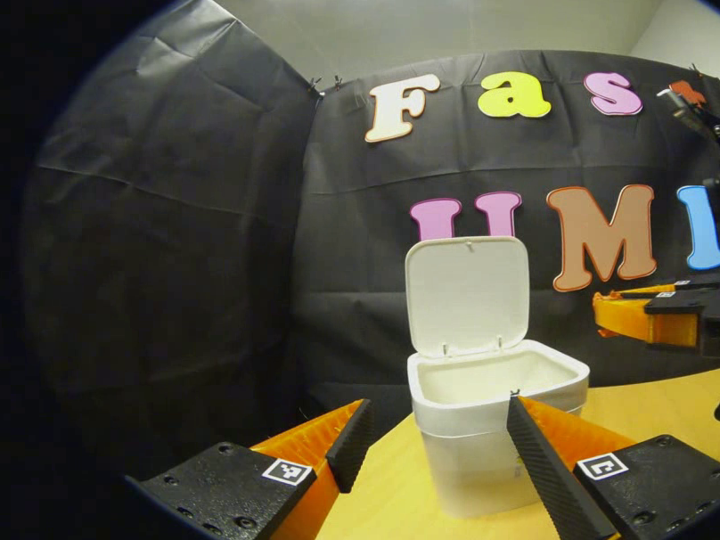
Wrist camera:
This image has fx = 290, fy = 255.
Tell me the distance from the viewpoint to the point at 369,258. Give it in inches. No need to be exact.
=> 34 in
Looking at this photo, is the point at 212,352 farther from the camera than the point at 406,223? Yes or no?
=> no
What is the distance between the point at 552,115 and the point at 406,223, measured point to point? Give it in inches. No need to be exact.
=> 23 in
